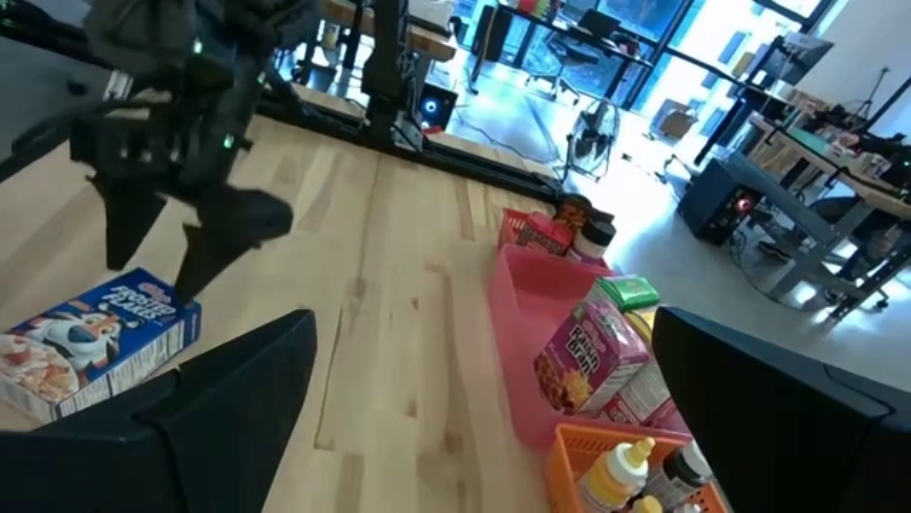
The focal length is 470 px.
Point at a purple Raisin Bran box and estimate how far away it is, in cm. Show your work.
Pixel: (592, 355)
Opposite edges: (557, 331), (619, 389)
Span in the image = √((619 - 557)² + (389 - 331)²) = 85 px
Physical span ≈ 7.9 cm
Distance from the camera = focal length × physical span / span in the image = 470 × 7.9 / 85 = 43.7 cm
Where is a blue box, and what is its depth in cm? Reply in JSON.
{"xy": [87, 348], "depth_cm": 32.8}
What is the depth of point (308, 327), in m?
0.102
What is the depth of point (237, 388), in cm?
7.4
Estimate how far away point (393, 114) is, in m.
0.805
